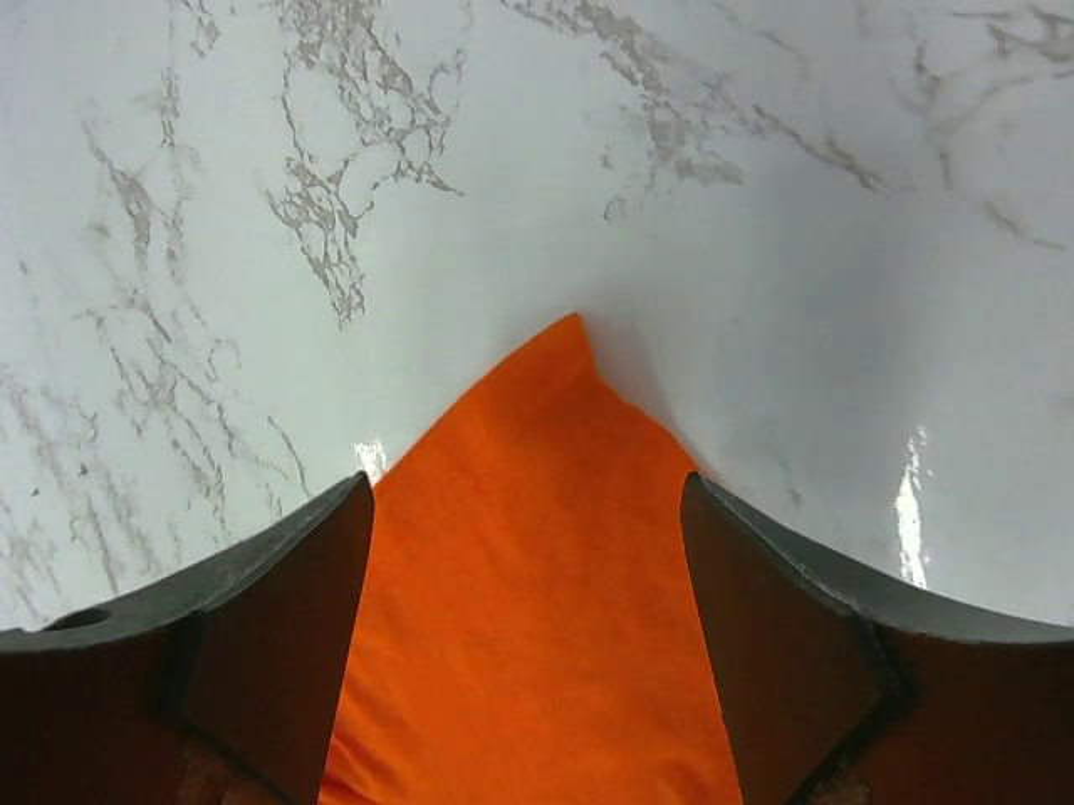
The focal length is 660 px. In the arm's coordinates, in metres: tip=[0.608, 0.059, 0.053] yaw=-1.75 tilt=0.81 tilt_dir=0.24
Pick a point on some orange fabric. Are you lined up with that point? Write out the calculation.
Orange fabric: pixel (527, 666)
Where the gripper would land if it went straight down: (571, 465)
Gap right in the picture ≈ -0.014 m
Gap up in the picture ≈ -0.063 m
Picture right, in the arm's axes = (cos(yaw), sin(yaw)) = (cos(-1.75), sin(-1.75)) = (-0.178, -0.984)
Picture up, in the arm's axes = (-sin(yaw), cos(yaw)) = (0.984, -0.178)
Move = gap right * picture right + gap up * picture up = -0.014 * (-0.178, -0.984) + (-0.063) * (0.984, -0.178) = (-0.059, 0.025) m
Target = tip + move = (0.608, 0.059) + (-0.059, 0.025) = (0.549, 0.084) m
Length of the move = sqrt((-0.059)^2 + 0.025^2) = 0.064 m
Lined up (within 0.02 m)? 0.064 >= 0.02, so no
